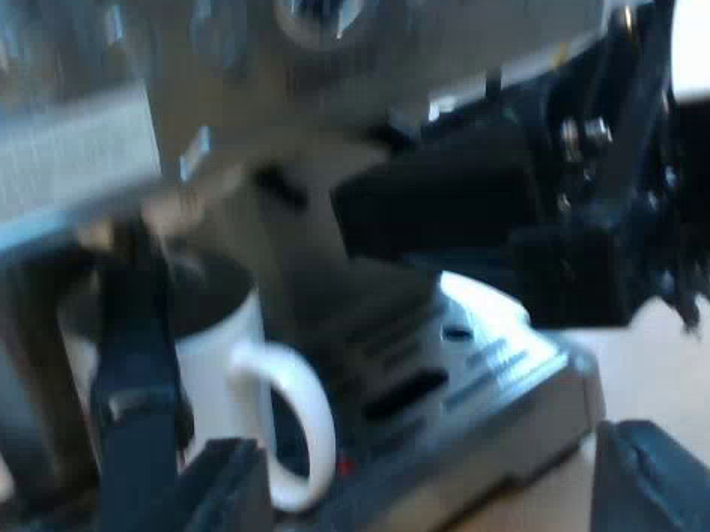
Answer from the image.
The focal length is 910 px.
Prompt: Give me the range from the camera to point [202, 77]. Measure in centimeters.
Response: 28

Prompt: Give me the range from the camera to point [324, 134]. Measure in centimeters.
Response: 33

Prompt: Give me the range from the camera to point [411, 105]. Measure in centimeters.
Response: 35

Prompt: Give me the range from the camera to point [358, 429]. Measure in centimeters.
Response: 45

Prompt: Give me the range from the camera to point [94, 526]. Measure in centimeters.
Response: 40

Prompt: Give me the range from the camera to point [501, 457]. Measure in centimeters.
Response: 46

